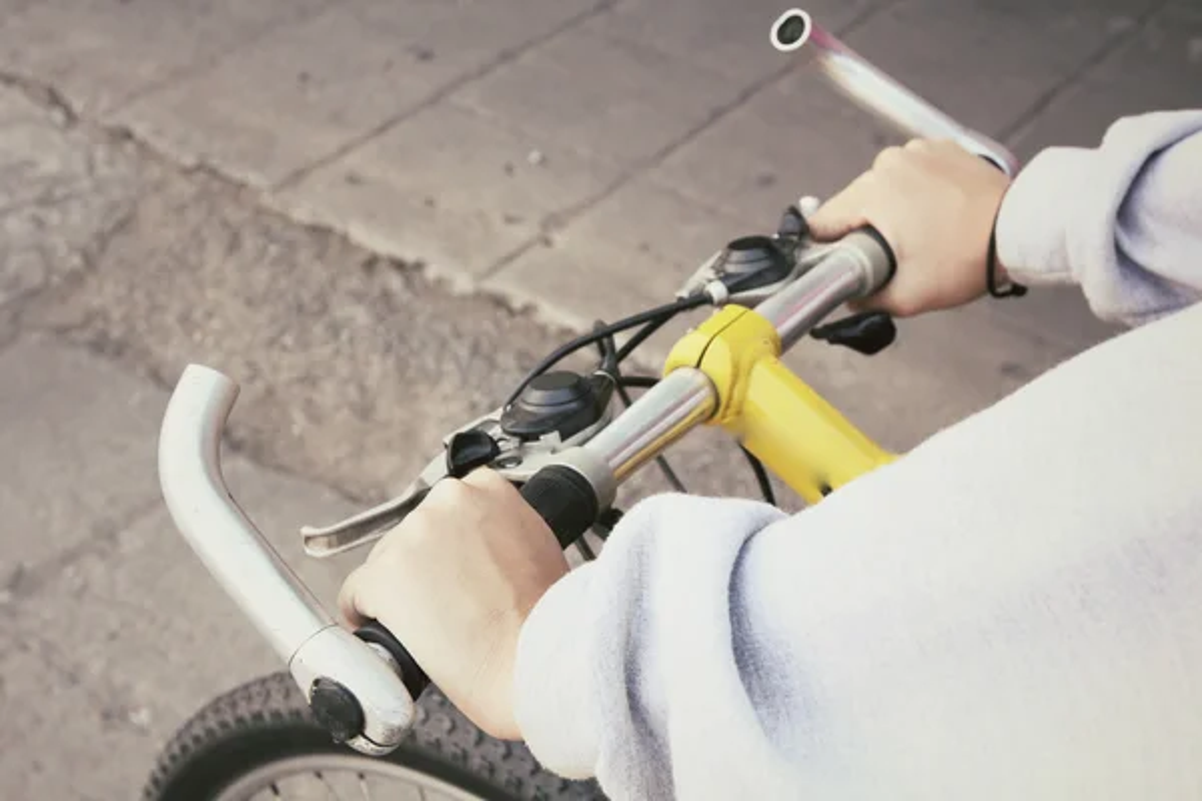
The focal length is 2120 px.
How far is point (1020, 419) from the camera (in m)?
0.683
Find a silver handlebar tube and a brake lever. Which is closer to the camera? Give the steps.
Silver handlebar tube: pixel (263, 565), depth ≈ 76.5 cm
Brake lever: pixel (437, 467), depth ≈ 87.4 cm
Compare the depths: 76.5 < 87.4
Closer to the camera: silver handlebar tube
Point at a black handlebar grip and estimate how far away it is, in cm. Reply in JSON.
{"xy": [553, 509], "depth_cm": 82.7}
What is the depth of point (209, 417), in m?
0.813
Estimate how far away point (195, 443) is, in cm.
80.6
